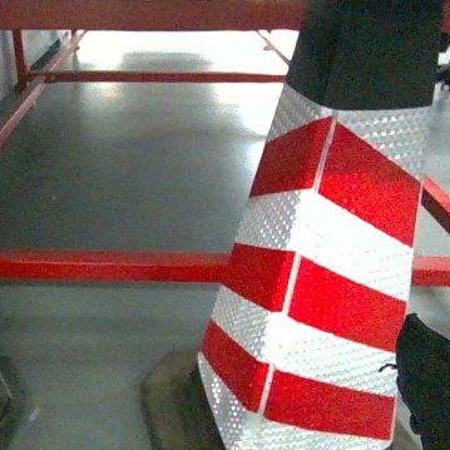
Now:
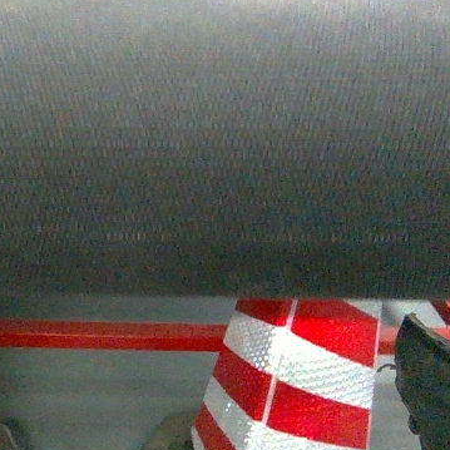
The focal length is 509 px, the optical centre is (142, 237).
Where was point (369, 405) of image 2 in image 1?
[405, 296]
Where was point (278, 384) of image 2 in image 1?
[303, 262]
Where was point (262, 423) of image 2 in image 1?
[282, 313]
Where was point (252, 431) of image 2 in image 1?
[270, 327]
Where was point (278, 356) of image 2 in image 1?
[304, 227]
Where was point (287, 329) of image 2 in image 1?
[315, 191]
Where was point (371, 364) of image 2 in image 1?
[410, 243]
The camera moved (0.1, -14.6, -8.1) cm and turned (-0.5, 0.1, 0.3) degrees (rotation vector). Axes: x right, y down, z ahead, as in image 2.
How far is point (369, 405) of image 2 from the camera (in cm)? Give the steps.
Match in image 1: (405, 296)
Lens distortion: small
Without the rotation = (405, 296) rotated by (0.5, -0.1, -0.3) degrees = (404, 290)
Parallax in y = 290 - 405 = -115 px
Pixels from centre = 290 - 237 = 53 px
Depth = (focal length * move down - pixels from centre * move ahead) / parallax = (509 * (-14.6) - 53 * (-8.1)) / (-115) = (-7431.4 - (-429.3)) / (-115) = -7002.1 / (-115) = 60.9 cm
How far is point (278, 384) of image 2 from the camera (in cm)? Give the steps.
Match in image 1: (303, 262)
Lens distortion: small
Without the rotation = (303, 262) rotated by (0.5, -0.1, -0.3) degrees = (302, 257)
Parallax in y = 257 - 384 = -127 px
Pixels from centre = 257 - 237 = 20 px
Depth = (focal length * move down - pixels from centre * move ahead) / parallax = (509 * (-14.6) - 20 * (-8.1)) / (-127) = (-7431.4 - (-162)) / (-127) = -7269.4 / (-127) = 57.2 cm
